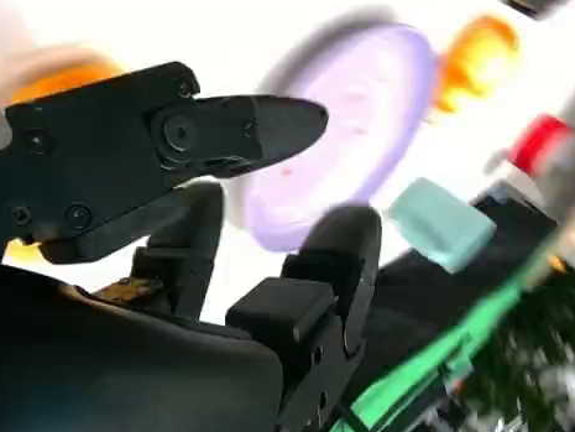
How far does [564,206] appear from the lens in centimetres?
234.9

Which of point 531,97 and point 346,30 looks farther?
point 531,97

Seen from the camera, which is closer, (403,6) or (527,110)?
(403,6)

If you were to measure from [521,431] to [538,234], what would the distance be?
3.838 m

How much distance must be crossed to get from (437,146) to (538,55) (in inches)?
7.32

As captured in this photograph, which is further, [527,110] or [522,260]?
[522,260]

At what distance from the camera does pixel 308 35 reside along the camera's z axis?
12.12 inches

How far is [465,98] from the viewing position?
455 millimetres

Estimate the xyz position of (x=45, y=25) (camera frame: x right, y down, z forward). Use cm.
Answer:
(-9.7, -7.6, 19.8)

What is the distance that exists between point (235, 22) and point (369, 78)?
0.470ft

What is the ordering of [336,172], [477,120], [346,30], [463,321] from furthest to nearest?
[463,321], [477,120], [336,172], [346,30]

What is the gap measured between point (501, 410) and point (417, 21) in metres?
4.584

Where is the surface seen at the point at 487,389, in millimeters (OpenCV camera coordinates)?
(1779, 1541, 4179)

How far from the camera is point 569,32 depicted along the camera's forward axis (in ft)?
2.127

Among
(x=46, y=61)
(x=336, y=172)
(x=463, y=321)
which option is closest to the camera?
(x=46, y=61)

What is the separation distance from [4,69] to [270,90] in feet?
0.512

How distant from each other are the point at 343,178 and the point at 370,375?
619 mm

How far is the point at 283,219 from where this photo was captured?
412 mm

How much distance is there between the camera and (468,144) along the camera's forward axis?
0.654 m

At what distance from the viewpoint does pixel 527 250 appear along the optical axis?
3.614ft

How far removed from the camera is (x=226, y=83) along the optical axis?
0.930ft

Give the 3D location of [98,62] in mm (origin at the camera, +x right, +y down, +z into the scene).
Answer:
(-85, -69, 223)

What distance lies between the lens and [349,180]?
0.450 meters
